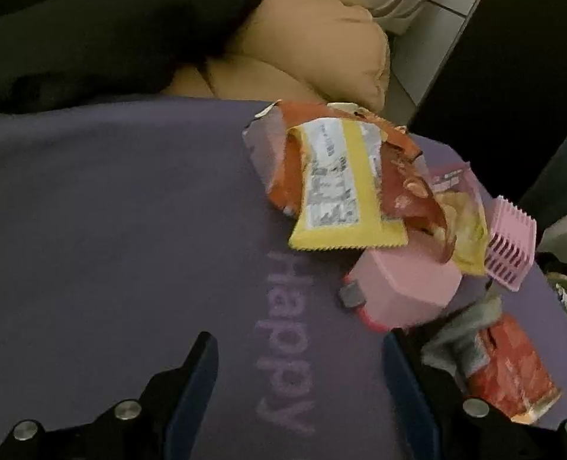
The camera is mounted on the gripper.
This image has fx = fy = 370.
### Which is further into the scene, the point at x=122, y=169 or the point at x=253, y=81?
The point at x=253, y=81.

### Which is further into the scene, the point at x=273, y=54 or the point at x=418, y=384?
The point at x=273, y=54.

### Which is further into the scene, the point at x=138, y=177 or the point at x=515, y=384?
The point at x=138, y=177.

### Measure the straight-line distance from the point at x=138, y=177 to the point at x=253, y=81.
About 11.9 in.

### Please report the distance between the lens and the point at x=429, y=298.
About 7.2 in.

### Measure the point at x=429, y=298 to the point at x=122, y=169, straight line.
About 8.6 in.

